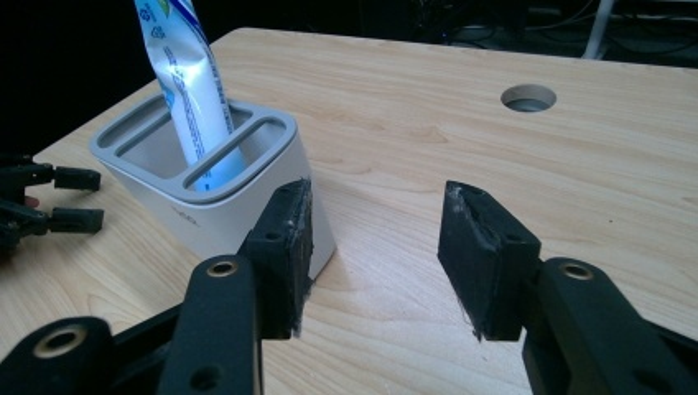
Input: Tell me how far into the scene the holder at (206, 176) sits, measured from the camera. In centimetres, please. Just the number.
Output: 20.0
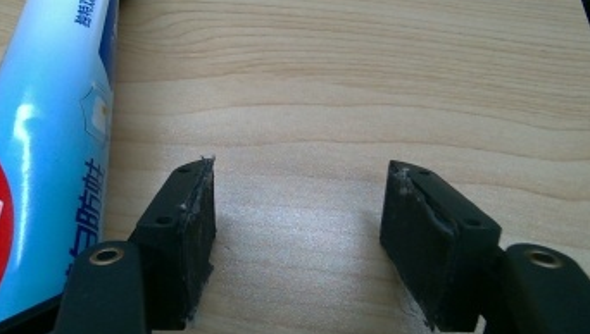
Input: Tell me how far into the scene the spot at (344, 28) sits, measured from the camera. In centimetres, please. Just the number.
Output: 15.7
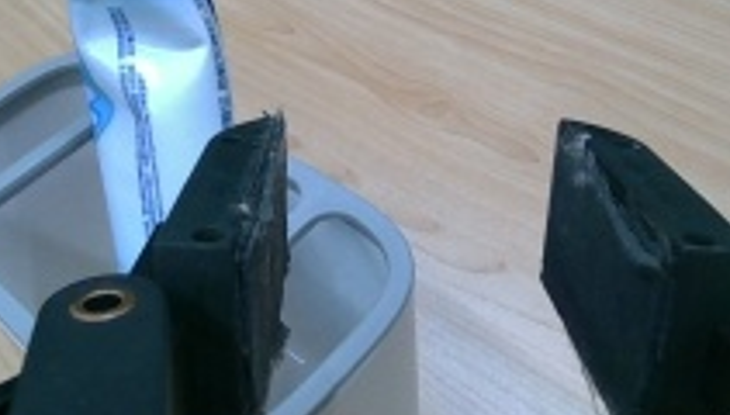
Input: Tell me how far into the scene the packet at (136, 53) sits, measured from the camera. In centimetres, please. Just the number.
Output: 18.5
